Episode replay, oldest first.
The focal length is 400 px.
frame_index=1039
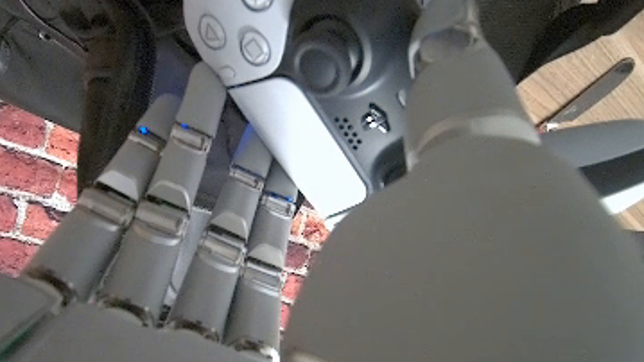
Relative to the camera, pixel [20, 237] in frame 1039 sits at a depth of 59.5 cm.
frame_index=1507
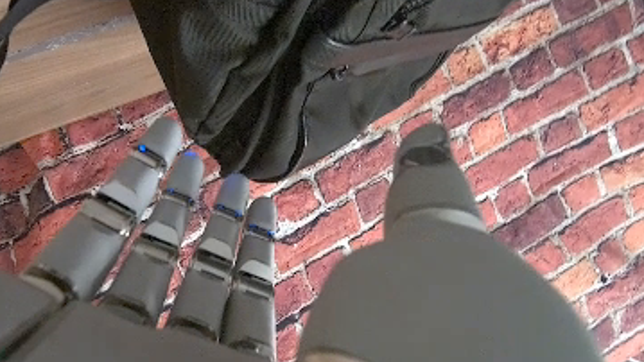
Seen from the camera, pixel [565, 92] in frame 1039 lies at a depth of 44.8 cm.
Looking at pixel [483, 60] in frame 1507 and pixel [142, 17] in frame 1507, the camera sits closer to pixel [142, 17] in frame 1507.
